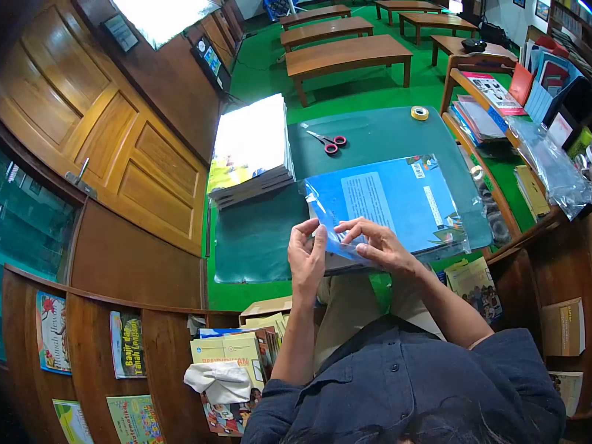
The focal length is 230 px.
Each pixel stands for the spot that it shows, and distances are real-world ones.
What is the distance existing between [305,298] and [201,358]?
1.378 ft

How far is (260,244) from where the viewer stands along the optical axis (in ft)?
1.575

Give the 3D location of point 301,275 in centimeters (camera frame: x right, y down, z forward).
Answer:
(0.7, 7.9, 33.1)

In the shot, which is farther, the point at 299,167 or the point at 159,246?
the point at 159,246

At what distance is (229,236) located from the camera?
1.667ft

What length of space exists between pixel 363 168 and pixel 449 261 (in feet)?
2.920

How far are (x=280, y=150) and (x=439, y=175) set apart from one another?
35.0 cm

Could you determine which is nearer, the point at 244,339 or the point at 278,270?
the point at 278,270

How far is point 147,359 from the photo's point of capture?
1.713ft

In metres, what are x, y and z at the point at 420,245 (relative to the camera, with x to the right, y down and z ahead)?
(0.221, 0.042, 0.362)

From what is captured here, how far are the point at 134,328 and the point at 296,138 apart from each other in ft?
2.589

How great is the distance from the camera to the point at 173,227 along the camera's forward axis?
1.153 meters

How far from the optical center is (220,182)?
507 millimetres

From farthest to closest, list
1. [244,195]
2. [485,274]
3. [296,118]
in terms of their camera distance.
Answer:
[296,118]
[485,274]
[244,195]

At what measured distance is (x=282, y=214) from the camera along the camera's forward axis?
491 mm

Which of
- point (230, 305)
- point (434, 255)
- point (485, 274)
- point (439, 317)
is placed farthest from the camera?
point (230, 305)

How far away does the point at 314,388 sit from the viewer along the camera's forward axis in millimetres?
229

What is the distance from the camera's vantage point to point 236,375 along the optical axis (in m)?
0.459

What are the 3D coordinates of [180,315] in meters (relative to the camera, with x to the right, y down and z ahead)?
(-0.475, 0.374, 0.779)

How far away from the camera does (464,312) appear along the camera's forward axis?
27.5cm

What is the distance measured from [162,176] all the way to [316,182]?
107.1 cm

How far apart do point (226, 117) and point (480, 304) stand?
1.182 meters

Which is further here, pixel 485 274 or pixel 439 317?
pixel 485 274
